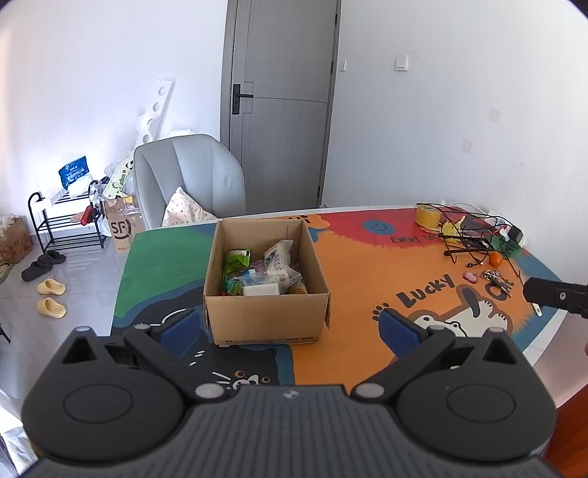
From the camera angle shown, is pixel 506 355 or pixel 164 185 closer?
pixel 506 355

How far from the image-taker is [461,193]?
3.390 ft

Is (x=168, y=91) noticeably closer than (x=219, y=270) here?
No

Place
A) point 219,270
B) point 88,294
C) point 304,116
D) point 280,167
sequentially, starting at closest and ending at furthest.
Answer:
point 219,270, point 88,294, point 304,116, point 280,167

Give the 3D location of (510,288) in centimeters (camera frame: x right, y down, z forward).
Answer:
(56.5, 10.9, 52.4)

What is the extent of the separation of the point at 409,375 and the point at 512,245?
1012 millimetres

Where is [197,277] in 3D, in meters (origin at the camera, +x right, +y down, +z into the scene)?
(-0.177, 0.061, 0.502)

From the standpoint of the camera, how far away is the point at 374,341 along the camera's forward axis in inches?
15.72

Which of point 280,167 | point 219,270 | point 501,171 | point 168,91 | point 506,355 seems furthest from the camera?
point 280,167

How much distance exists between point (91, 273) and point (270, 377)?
1858mm

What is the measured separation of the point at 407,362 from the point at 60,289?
80.46 inches

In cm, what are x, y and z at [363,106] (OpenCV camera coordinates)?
(50.2, -94.4, 163.6)

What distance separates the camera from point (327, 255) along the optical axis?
1.993 ft

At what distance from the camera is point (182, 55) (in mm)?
1489

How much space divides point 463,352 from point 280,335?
30.9 centimetres

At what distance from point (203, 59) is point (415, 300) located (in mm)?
1998

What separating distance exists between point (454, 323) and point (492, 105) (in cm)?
93.4

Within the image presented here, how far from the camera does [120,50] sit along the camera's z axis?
1286 millimetres

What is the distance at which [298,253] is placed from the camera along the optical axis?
1.731 ft

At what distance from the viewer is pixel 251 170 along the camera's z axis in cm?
214.8

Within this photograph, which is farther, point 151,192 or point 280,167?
point 280,167

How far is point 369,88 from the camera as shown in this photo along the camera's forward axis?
1537mm

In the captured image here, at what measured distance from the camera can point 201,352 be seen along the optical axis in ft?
1.180
